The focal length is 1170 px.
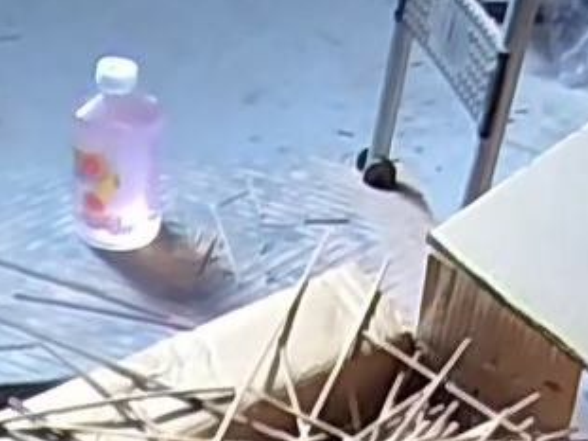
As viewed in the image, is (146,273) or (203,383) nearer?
(203,383)

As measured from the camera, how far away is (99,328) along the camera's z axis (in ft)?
3.632

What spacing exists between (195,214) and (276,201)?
0.317 feet

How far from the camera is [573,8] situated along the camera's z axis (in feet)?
6.680

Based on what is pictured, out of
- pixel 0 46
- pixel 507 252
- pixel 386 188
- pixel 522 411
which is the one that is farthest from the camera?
pixel 0 46

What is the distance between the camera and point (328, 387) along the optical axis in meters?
0.900

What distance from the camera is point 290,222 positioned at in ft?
4.234

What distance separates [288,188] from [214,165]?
0.099 meters

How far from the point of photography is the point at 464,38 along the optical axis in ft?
3.699

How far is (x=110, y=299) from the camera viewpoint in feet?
3.741

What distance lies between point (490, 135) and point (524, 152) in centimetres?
64.0

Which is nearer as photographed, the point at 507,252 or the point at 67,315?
the point at 507,252

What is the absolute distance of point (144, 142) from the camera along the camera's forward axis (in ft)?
4.008

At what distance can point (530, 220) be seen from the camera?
2.389 feet

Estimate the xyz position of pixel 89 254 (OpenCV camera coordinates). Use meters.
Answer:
(-0.207, 0.035, 1.192)

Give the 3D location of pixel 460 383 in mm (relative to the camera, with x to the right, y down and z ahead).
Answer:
(131, 128, 921)

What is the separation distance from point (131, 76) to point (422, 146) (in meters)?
0.619

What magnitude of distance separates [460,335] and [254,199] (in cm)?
45.2

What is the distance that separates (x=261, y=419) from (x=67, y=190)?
1.604 feet

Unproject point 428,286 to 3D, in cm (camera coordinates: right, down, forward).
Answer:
(10.7, 5.3, 93.0)

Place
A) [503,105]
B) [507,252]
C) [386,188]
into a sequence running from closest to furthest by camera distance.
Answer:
[507,252]
[503,105]
[386,188]

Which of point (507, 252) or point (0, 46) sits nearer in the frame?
point (507, 252)

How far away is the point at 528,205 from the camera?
2.409 ft
